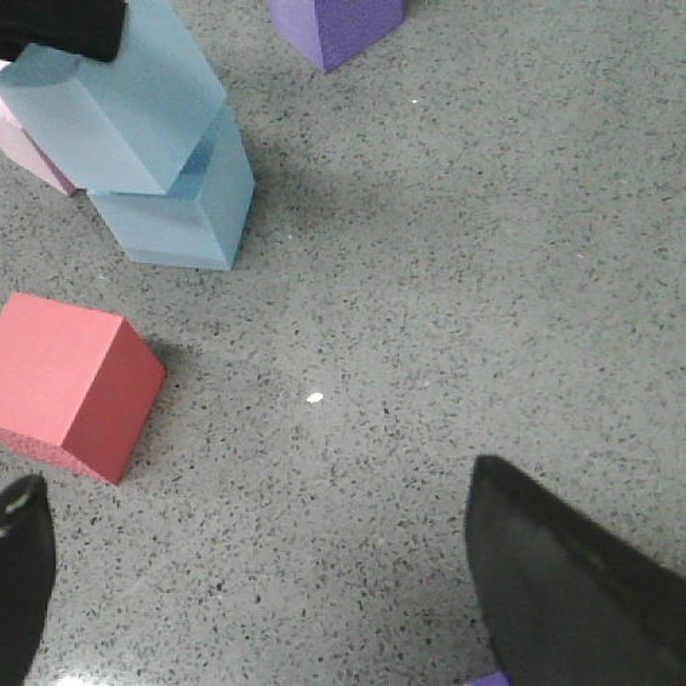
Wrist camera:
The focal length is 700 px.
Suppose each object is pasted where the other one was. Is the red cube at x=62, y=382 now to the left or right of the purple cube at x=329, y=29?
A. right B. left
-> A
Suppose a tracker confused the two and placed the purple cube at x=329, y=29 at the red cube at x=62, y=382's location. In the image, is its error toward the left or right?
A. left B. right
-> A
